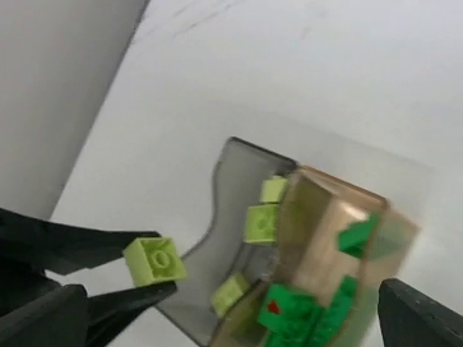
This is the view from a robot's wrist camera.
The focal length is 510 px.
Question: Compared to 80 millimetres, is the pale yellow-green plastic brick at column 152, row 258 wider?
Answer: no

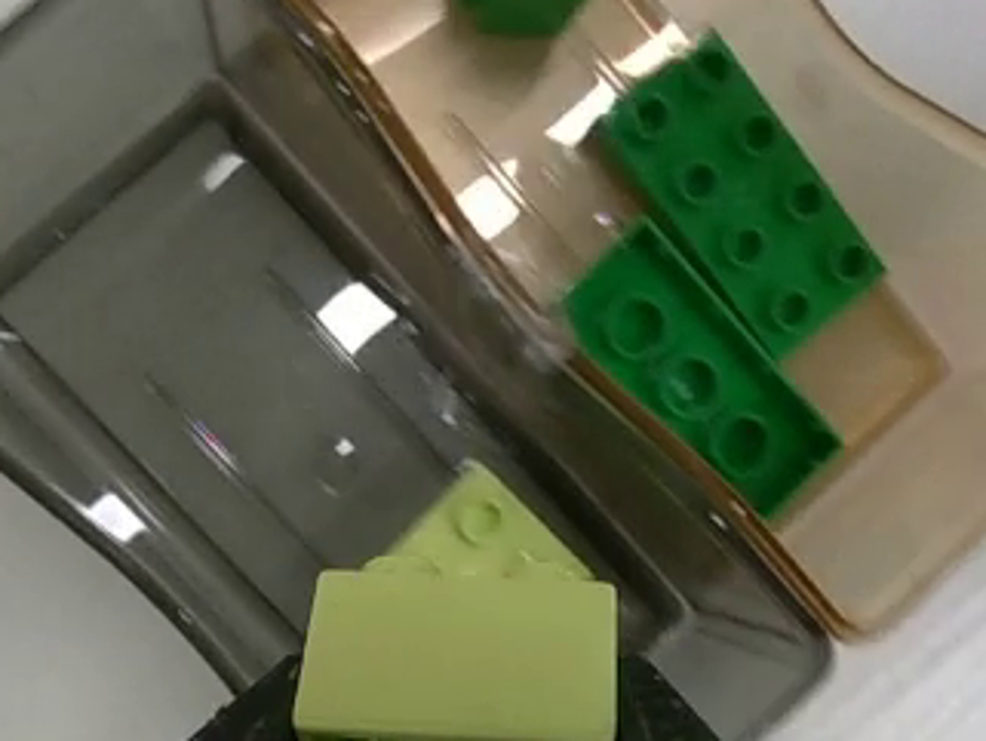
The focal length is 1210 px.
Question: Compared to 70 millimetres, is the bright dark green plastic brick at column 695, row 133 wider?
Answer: no

